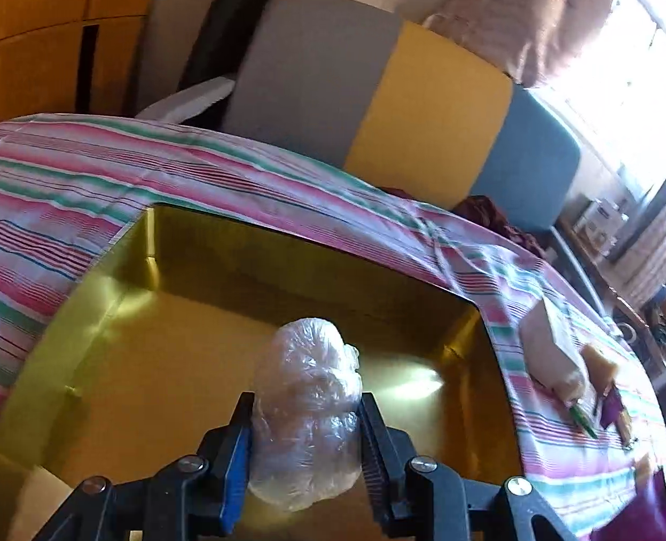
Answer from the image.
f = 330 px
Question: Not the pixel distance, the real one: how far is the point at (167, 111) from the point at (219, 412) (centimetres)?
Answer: About 56.4 cm.

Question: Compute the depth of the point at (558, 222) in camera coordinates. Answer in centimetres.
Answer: Its depth is about 115.3 cm.

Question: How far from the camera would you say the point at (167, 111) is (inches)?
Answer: It's about 19.9 in away.

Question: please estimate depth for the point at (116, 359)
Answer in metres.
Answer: Approximately 0.163 m.

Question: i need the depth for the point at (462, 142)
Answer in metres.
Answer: I'd estimate 0.862 m.

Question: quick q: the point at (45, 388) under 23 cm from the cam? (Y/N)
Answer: Y.

